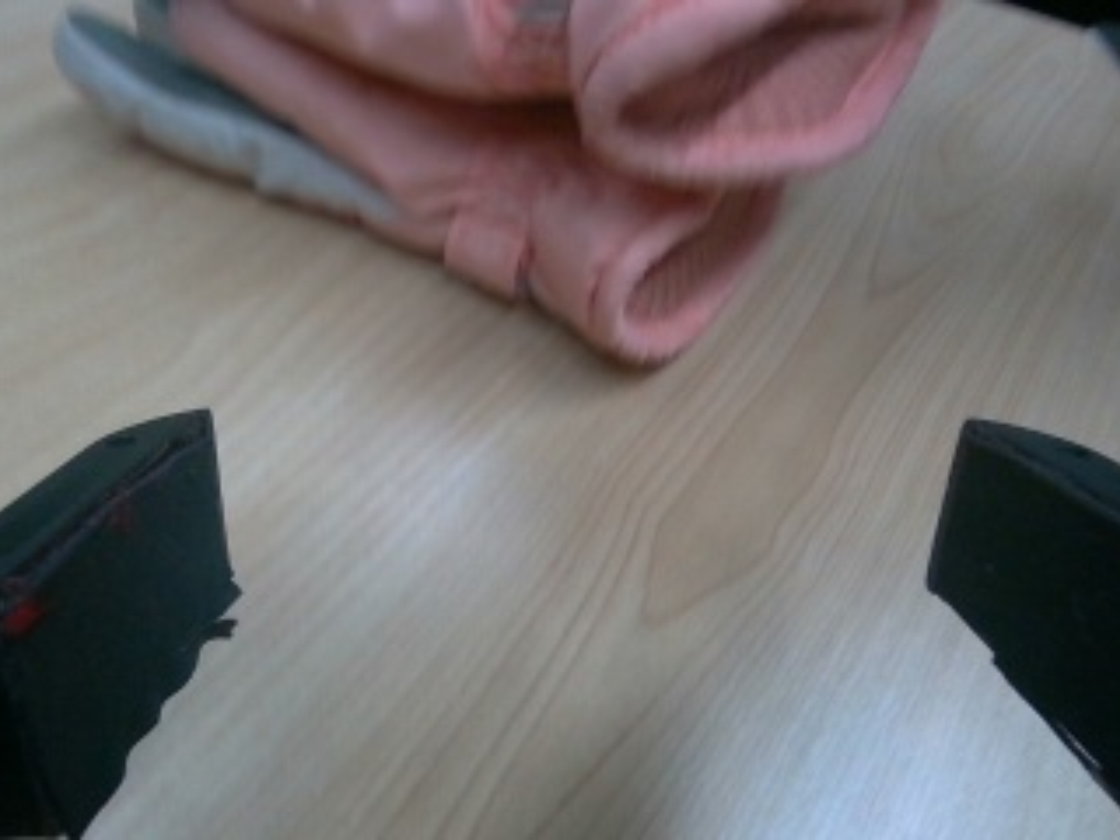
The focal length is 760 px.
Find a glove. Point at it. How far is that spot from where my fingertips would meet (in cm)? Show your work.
Where the fingertips would meet: at (572, 471), depth ≈ 11.4 cm
Glove: at (474, 183), depth ≈ 18.7 cm
Ahead = object depth − fingertip depth = 18.7 − 11.4 = 7.3 cm
Right of the fingertips ≈ -1.8 cm
Down from the fingertips ≈ -6.6 cm
Distance = √(ahead² + right² + down²) = √(7.3² + (-1.8)² + (-6.6)²) = 10.0 cm
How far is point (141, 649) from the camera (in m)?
0.074
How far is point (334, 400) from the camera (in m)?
0.184
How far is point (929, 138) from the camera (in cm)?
27.8
